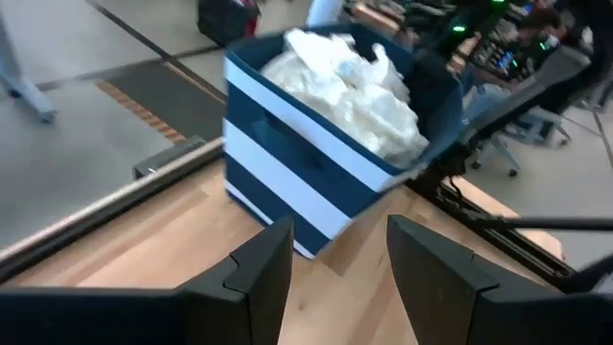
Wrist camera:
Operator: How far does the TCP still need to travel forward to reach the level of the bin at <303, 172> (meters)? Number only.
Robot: 0.293
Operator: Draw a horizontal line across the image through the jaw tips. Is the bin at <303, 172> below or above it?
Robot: above
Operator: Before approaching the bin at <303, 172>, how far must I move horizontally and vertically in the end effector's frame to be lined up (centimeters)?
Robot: 1.9 to the left, then 8.3 down
